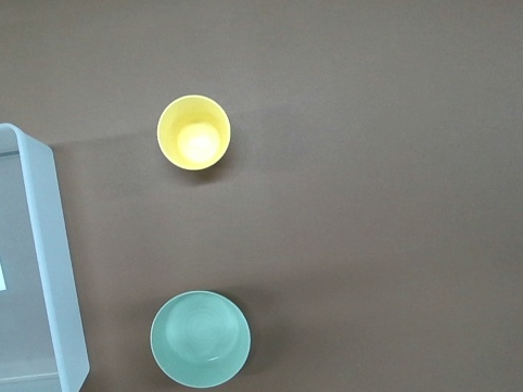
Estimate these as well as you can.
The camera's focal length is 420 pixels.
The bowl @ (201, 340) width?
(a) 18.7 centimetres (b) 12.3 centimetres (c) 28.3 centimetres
(b)
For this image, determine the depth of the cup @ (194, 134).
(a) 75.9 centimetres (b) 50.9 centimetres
(b)
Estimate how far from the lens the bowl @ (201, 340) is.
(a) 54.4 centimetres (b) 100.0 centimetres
(a)
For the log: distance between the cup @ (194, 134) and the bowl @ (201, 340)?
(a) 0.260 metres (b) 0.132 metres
(a)
